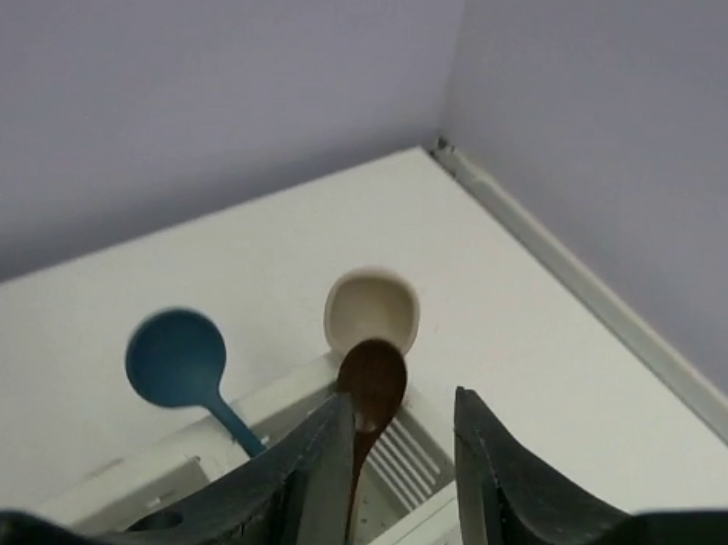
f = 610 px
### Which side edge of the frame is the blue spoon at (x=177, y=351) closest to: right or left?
left

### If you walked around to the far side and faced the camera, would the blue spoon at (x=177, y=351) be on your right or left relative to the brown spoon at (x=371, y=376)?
right

